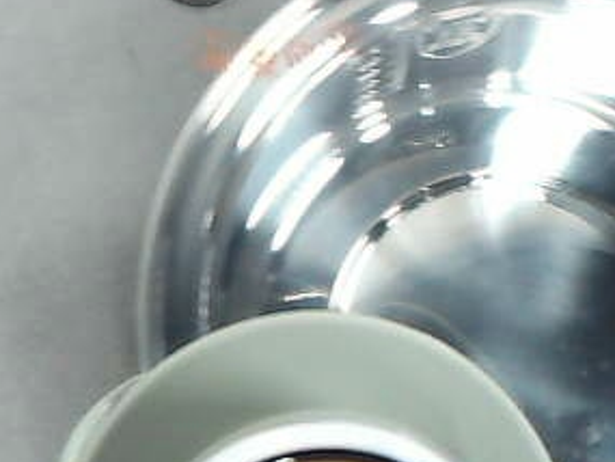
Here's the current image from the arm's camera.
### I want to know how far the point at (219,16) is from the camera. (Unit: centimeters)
46 cm from the camera.

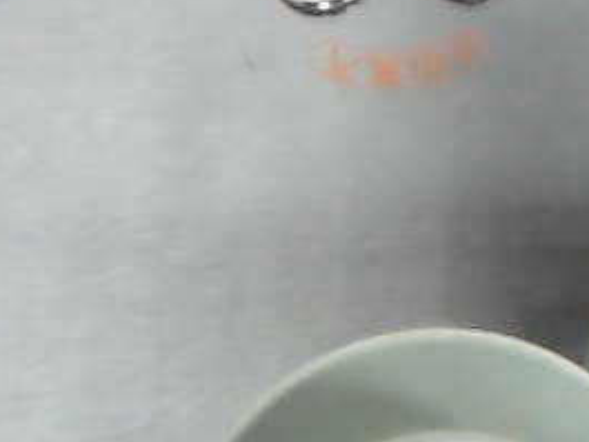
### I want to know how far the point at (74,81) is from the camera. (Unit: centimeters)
48 cm from the camera.

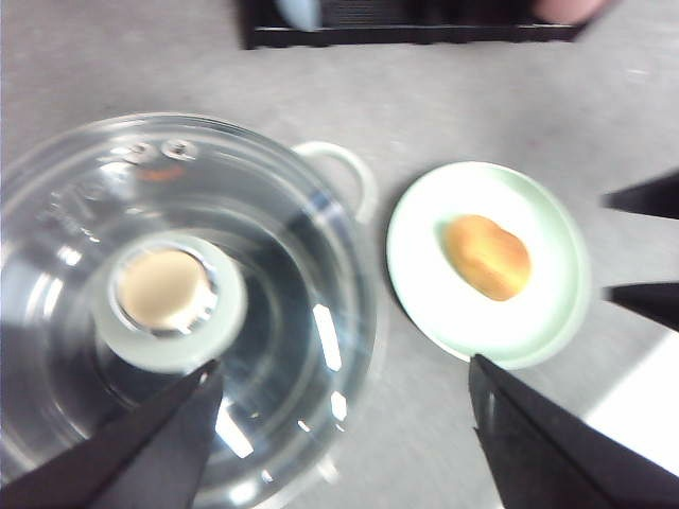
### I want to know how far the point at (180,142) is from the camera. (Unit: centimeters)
30 cm from the camera.

